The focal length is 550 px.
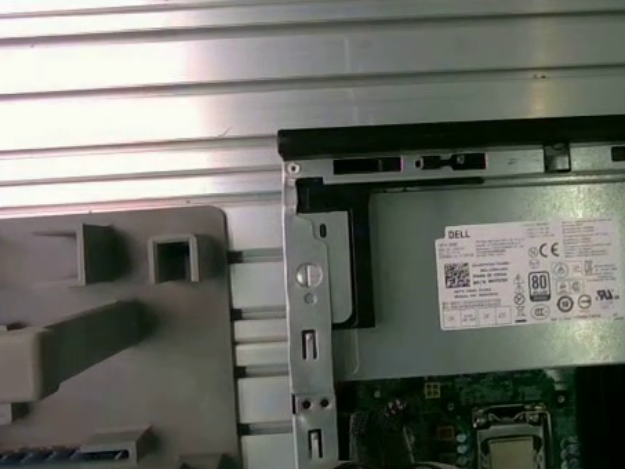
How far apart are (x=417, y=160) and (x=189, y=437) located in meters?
0.27

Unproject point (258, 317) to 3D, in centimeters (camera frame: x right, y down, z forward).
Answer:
(-3.7, 5.8, 38.4)

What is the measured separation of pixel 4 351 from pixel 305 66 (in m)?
0.26

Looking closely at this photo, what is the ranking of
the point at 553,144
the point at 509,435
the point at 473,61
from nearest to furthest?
the point at 553,144 → the point at 509,435 → the point at 473,61

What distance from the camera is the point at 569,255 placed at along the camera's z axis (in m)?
0.22

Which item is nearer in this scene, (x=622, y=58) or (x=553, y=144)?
(x=553, y=144)

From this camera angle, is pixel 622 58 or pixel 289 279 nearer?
pixel 289 279

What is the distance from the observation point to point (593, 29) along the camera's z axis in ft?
1.24

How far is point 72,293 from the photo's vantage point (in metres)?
0.38

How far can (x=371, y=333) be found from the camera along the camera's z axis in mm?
223

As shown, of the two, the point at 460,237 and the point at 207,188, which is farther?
the point at 207,188

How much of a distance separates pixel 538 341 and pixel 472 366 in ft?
0.10

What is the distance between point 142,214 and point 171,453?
0.16m

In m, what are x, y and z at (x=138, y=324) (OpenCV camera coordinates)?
(-0.118, 0.062, 0.381)

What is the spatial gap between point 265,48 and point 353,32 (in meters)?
0.06

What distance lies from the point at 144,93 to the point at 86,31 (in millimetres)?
61

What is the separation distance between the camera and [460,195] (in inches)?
8.72

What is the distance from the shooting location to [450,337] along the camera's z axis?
8.74 inches

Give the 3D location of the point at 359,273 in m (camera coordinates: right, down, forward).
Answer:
(0.018, 0.015, 0.212)

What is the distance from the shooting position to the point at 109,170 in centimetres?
38.9

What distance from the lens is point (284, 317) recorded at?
1.260ft

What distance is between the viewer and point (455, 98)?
380mm

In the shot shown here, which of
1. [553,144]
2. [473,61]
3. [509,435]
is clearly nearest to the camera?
[553,144]
